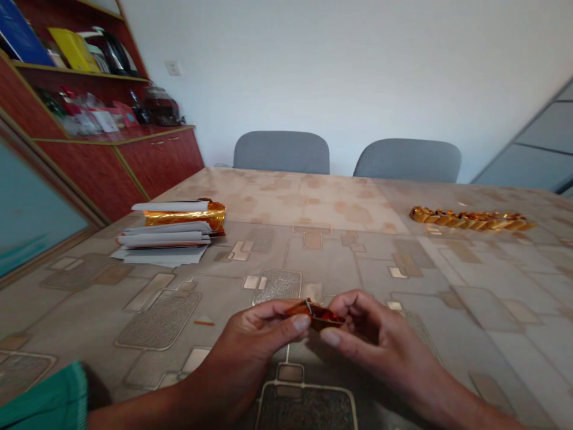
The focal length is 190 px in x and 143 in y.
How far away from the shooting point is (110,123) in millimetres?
1147

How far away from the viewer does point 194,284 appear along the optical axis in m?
0.291

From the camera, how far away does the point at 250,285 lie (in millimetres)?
293

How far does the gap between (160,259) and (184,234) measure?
71 mm

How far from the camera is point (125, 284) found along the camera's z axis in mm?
291

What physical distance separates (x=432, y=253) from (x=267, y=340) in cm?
36.1

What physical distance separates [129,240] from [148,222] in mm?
95

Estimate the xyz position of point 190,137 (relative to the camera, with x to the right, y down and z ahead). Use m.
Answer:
(-0.765, -0.829, 1.527)

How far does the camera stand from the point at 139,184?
3.822 ft

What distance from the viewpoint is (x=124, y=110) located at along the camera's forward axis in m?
1.269

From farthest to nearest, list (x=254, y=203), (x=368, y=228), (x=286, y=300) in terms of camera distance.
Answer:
(x=254, y=203) → (x=368, y=228) → (x=286, y=300)

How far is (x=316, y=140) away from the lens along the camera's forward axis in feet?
2.498

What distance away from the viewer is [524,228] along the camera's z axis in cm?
45.1

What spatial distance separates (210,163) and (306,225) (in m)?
1.622

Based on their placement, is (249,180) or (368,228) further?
(249,180)

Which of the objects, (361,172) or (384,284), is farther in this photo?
(361,172)

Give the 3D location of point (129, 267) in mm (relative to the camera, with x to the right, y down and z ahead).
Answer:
(-253, 112, 319)

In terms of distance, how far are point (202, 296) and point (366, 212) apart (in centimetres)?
42.7

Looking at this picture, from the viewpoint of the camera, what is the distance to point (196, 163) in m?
1.651

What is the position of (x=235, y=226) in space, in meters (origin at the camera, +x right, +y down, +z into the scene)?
(-0.111, 0.033, 0.426)

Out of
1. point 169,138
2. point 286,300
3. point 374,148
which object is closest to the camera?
point 286,300

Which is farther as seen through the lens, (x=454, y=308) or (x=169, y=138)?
(x=169, y=138)

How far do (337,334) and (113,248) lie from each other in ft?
1.334
